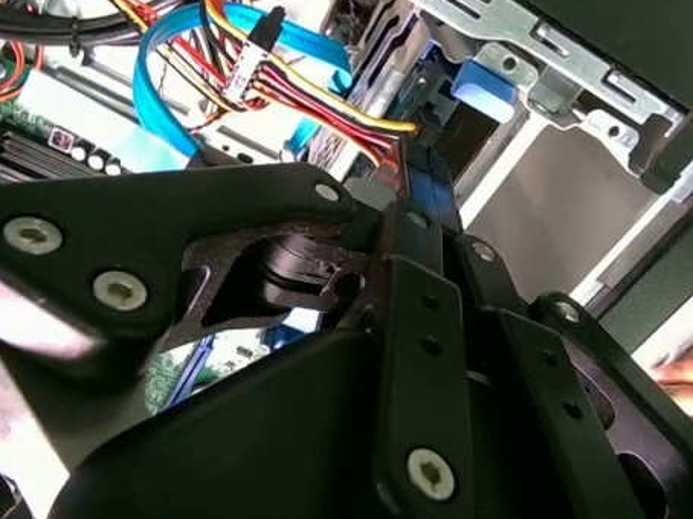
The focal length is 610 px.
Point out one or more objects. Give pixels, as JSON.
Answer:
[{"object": "grey metal drive cage", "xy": [560, 86]}]

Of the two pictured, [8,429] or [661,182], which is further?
[661,182]

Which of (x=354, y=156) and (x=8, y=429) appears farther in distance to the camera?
(x=354, y=156)

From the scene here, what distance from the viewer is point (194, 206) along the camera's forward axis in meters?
0.091

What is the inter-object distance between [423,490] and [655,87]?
120 mm

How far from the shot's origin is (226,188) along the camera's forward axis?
0.323 feet

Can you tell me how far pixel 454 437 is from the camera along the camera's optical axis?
2.81 inches

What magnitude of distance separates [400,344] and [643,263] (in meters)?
0.119

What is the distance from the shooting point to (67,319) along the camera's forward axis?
67mm

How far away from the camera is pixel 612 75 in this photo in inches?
5.58

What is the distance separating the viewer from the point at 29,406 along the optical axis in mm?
67

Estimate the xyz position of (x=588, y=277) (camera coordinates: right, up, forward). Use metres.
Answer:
(0.072, -0.005, 0.178)

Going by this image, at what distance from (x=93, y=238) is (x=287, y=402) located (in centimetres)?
3.2

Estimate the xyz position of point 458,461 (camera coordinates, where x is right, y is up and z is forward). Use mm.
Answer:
(13, -23, 69)

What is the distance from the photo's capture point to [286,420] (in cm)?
7.3

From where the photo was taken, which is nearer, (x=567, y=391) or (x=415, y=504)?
(x=415, y=504)

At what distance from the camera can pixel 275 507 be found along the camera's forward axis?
0.209 ft

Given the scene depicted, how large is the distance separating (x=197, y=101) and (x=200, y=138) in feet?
0.068
